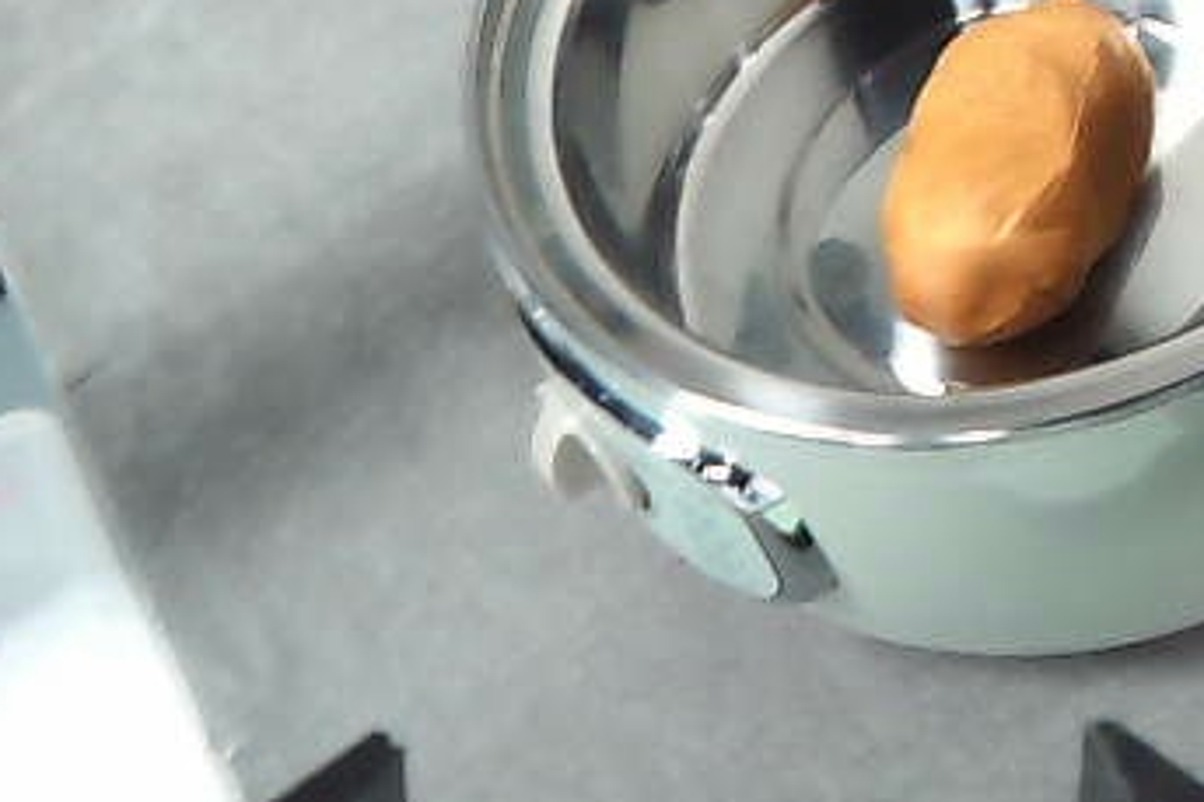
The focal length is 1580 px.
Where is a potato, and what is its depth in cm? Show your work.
Pixel: (1020, 173)
Endpoints: (935, 338), (1099, 9)
Size in pixels = √((1099 - 935)² + (338 - 9)²) = 368 px
True size ≈ 8.9 cm
Depth = focal length × true size / size in pixels = 1580 × 8.9 / 368 = 38.2 cm
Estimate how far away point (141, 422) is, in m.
0.542
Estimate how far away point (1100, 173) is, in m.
0.376
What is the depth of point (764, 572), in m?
0.365
